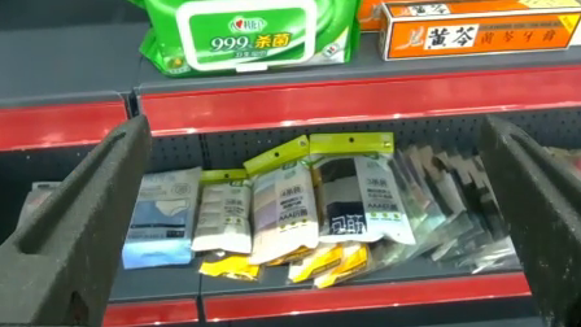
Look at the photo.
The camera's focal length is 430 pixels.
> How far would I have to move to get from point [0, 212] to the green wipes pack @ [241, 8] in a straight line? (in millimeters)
The distance is about 724 mm.
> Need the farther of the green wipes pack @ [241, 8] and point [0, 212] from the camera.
Point [0, 212] is deeper.
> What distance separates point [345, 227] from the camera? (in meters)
I'd say 0.672 m.
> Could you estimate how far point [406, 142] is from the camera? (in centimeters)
About 86.5 cm.
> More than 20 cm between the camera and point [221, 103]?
Yes
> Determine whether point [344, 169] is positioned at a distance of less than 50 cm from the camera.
No
